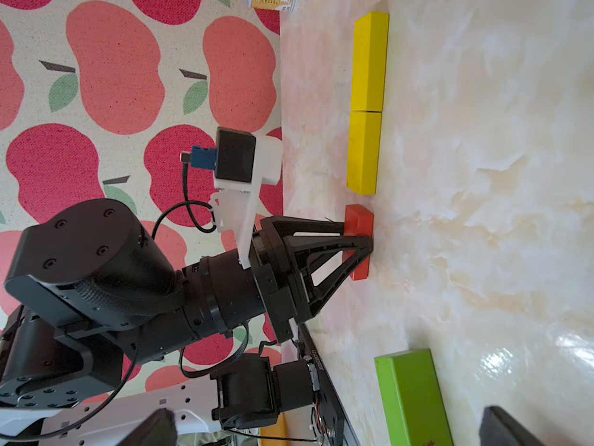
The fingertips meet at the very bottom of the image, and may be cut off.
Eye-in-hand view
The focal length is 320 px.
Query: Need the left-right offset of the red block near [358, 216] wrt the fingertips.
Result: Roughly 27 mm right for the red block near [358, 216].
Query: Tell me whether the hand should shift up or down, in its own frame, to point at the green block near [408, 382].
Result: In gripper coordinates, pointing straight at the green block near [408, 382] requires the gripper to move down.
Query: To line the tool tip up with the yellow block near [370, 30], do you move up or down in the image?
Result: In the picture, up.
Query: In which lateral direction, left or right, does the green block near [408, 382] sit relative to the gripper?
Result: right
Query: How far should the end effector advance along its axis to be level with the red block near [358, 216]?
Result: About 192 mm, forward only.
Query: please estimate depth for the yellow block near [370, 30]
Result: I'd say 224 mm.
